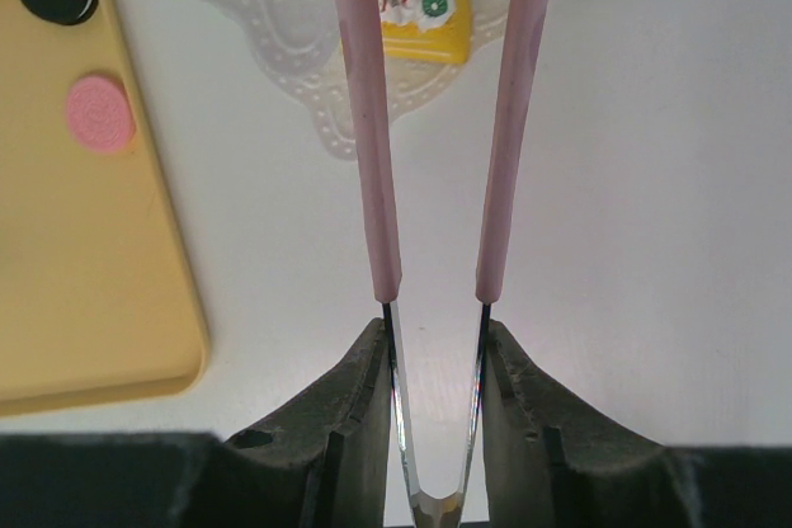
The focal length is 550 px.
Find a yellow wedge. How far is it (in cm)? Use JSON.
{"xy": [424, 37], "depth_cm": 26.3}
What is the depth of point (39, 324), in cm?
36.8
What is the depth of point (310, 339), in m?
0.347
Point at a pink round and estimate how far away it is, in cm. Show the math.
Pixel: (99, 113)
Edge pixels: (91, 73), (105, 153)
Span in pixels = sqrt((105 - 91)**2 + (153 - 73)**2) = 81 px
Physical span ~ 4.7 cm
Depth = focal length * physical span / span in pixels = 550 * 4.7 / 81 = 31.9 cm
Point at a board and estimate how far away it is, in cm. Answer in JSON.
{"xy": [17, 292], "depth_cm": 36.5}
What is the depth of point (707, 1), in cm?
27.7
